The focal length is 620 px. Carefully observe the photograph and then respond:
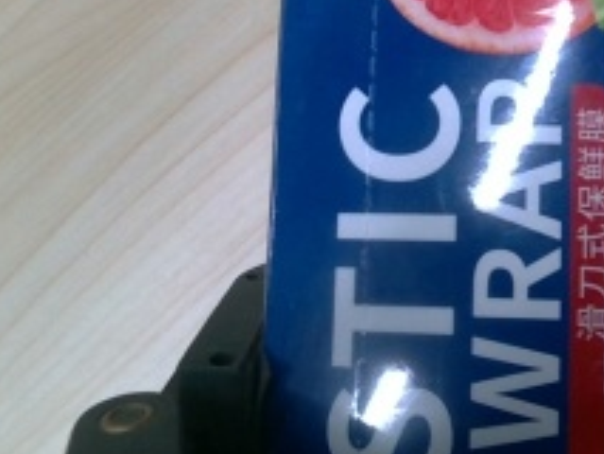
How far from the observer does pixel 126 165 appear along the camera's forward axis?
0.731ft

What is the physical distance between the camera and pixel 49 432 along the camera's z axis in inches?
8.41

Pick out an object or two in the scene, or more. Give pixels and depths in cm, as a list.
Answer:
- plastic wrap box (455,276): 6.7 cm

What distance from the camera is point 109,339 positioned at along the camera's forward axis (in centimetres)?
21.6

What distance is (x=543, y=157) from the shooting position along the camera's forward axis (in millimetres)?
67

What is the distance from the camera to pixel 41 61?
22.8cm

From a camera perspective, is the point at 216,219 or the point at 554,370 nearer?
the point at 554,370

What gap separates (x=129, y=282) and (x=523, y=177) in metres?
0.174

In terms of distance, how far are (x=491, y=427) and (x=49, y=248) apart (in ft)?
0.621

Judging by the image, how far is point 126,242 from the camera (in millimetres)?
220

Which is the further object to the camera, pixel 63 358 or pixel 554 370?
pixel 63 358

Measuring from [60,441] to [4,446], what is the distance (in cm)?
1.8

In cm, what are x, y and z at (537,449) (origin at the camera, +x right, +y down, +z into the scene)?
(2.6, 2.4, 6.3)

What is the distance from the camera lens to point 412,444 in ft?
0.213

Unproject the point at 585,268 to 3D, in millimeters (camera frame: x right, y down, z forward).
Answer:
(31, 4, 64)

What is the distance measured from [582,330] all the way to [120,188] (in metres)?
0.185

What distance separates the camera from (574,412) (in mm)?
63
